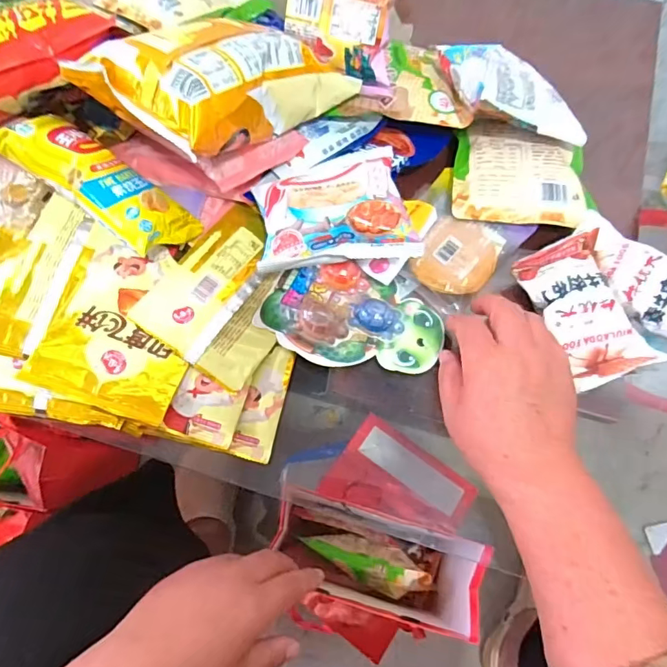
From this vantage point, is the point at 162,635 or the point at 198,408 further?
the point at 198,408

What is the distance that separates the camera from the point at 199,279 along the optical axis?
0.381 meters

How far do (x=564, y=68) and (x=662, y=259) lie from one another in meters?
0.588

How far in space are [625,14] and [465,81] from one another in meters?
0.516

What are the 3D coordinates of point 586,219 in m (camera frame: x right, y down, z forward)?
(0.223, -0.101, 0.417)

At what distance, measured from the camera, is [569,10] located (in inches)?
28.83

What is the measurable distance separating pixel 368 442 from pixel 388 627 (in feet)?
0.761

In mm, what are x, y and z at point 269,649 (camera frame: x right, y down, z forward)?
(-45, 223, 334)

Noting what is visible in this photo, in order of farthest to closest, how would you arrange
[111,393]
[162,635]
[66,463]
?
[66,463] → [111,393] → [162,635]

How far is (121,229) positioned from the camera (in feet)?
1.146

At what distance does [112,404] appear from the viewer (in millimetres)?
343

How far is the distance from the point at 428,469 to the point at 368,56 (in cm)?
52.1

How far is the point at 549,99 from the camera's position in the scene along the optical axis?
417 mm

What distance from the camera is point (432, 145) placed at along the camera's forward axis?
1.484 ft

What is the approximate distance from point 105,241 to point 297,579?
1.001ft

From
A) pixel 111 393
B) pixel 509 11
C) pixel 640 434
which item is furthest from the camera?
pixel 640 434

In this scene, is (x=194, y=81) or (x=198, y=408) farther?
(x=198, y=408)

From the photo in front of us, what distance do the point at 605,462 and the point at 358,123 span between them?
0.725 m

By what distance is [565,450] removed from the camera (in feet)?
1.035

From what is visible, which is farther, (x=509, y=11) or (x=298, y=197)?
(x=509, y=11)

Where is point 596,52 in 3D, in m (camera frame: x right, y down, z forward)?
(0.432, -0.463, 0.778)

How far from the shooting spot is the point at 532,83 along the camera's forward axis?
0.410 m

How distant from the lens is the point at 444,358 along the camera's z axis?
38.5 centimetres
